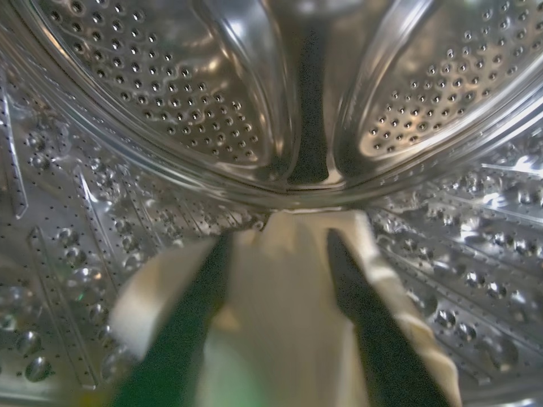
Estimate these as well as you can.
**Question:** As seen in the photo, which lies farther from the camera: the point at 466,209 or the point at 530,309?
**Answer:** My answer is the point at 466,209.

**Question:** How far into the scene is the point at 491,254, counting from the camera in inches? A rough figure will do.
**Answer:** I'd say 8 in.

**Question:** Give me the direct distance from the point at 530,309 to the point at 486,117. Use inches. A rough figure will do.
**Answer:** 6 in

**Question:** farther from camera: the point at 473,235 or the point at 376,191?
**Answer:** The point at 376,191, by depth.

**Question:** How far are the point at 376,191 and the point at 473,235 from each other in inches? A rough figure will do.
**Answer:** Roughly 4 in.

